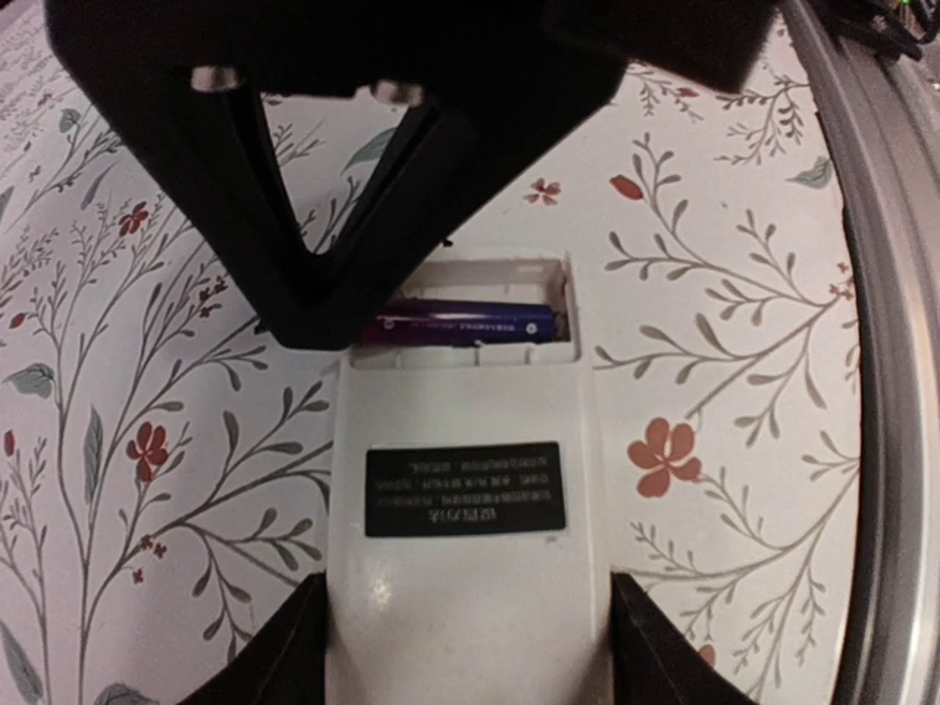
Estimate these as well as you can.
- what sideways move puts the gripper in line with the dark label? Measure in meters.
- 0.003 meters right, approximately.
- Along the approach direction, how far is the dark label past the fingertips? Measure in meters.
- Close to 0.007 meters.
